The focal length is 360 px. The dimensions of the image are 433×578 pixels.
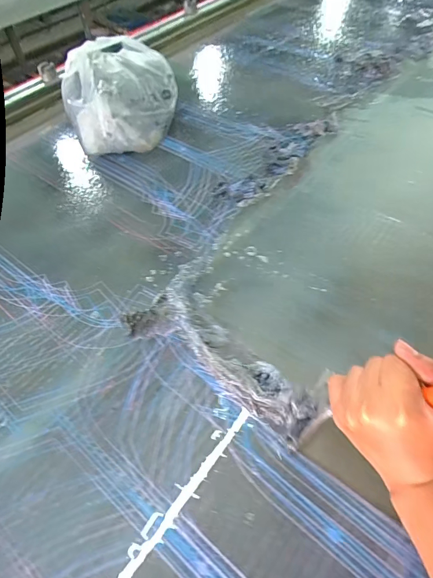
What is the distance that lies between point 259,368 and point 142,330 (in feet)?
0.50

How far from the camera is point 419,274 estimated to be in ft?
1.60

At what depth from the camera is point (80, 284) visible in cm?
51.1

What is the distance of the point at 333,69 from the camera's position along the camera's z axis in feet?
2.79

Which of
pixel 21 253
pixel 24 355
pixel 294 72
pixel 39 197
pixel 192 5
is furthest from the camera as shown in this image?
pixel 192 5

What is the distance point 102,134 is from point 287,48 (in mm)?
585

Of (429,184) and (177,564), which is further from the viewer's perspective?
(429,184)

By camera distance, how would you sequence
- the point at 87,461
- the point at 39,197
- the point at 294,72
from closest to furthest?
the point at 87,461 < the point at 39,197 < the point at 294,72

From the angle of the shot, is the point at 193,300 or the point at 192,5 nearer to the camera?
the point at 193,300

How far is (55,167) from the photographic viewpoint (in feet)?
2.26

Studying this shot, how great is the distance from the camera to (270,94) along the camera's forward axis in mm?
801

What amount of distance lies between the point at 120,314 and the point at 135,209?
0.683 ft

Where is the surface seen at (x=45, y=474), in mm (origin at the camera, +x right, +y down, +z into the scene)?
(-173, 187, 367)

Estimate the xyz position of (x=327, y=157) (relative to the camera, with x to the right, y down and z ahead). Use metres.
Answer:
(0.198, -0.234, 0.648)

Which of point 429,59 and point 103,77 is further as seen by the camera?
point 429,59

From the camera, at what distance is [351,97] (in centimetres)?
77.1

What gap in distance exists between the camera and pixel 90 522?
33.8cm

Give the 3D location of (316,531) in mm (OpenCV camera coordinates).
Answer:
(89, 216, 324)

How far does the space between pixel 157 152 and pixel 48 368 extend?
0.45 m

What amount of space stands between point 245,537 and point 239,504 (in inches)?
1.02

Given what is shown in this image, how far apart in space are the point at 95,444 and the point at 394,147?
69.1 cm

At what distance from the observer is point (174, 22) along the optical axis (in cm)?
103.0

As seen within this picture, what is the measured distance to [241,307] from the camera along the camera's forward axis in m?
0.47
